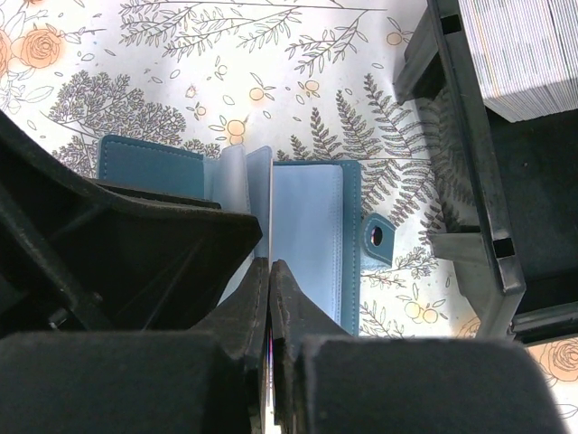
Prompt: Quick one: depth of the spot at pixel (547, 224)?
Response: It's about 0.223 m away.

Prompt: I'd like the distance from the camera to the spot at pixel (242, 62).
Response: 0.240 m, roughly.

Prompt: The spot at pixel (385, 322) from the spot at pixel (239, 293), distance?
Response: They're about 0.145 m apart.

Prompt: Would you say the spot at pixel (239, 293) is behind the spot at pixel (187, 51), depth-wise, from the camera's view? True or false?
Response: false

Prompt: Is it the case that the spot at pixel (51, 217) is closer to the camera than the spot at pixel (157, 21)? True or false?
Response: true

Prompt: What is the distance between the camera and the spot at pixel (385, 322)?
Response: Somewhere near 0.228 m.

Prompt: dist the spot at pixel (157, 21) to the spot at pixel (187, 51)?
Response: I'd say 0.028 m.

